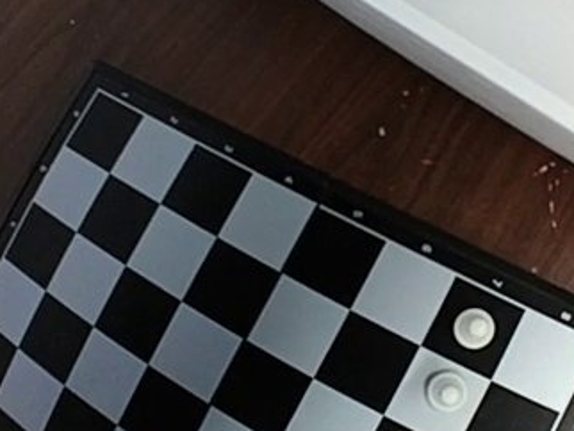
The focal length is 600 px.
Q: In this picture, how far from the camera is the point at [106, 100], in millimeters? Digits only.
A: 284
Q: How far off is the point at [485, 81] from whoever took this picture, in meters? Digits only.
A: 0.187
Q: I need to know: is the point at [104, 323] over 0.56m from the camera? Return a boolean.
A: False
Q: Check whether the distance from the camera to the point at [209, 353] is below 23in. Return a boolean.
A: True
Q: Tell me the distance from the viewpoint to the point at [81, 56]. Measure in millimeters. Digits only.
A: 314
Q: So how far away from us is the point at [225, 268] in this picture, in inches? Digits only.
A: 9.9
